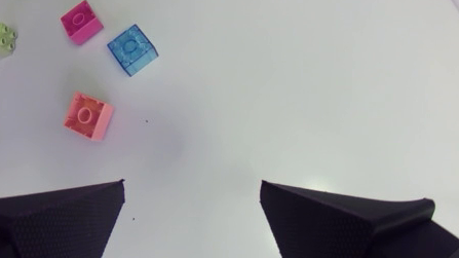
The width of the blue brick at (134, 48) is 3.1 cm.
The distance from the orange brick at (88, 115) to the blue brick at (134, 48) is 6.7 cm.
